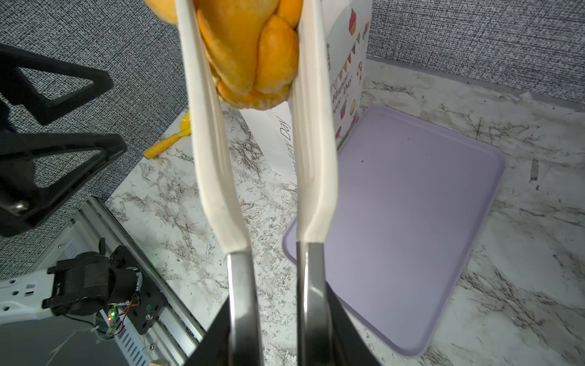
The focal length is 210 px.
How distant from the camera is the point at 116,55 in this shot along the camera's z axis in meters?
0.527

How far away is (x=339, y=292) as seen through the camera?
1.168ft

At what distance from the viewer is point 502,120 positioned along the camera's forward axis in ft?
1.323

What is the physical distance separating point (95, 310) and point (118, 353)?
11.3cm

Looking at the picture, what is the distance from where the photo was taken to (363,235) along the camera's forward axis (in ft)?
1.249

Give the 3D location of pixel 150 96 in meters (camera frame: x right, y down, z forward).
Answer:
(-0.409, -0.227, 0.630)

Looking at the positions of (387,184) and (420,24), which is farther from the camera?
(420,24)

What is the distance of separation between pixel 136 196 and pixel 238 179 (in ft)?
0.979

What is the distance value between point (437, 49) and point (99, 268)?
0.816 m

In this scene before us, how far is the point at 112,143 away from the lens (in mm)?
151

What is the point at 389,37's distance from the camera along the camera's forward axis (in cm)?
51.6

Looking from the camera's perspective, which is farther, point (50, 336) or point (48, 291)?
point (50, 336)

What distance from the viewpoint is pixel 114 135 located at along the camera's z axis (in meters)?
0.153

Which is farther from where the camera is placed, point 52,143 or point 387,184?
point 387,184

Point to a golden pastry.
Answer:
(249,54)

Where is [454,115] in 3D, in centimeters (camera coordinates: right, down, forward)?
(36.0, -11.8, 43.0)

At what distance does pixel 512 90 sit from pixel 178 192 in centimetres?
78.4

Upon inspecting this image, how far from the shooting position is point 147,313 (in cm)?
41.9
